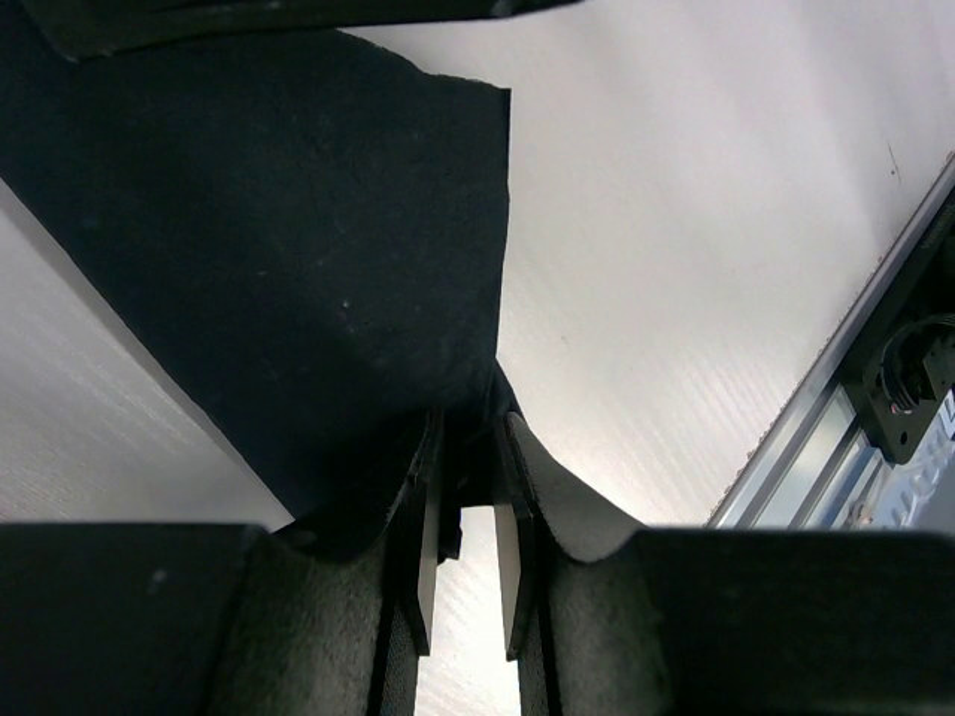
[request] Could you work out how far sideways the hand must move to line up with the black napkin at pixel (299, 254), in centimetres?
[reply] Left 3.5 cm.
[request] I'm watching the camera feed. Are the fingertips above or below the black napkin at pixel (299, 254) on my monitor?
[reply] Below.
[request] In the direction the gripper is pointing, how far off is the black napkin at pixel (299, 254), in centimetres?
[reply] 1.7 cm.
